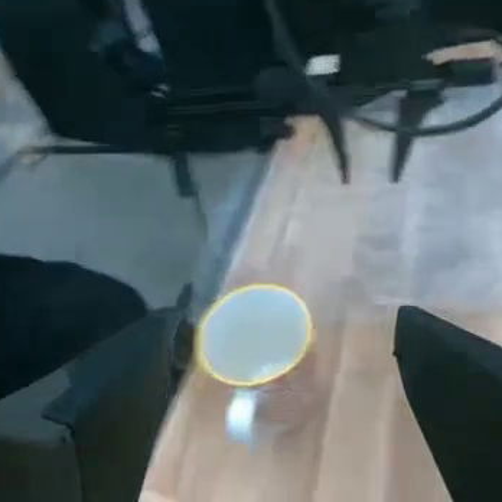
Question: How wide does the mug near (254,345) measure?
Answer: 7 centimetres

